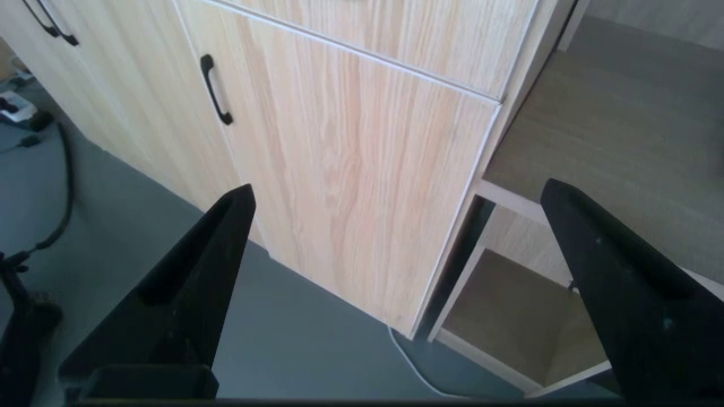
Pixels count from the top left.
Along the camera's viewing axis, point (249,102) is 559 mm out.
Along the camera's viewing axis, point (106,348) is 71 mm out.
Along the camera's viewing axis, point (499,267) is 1004 mm out.
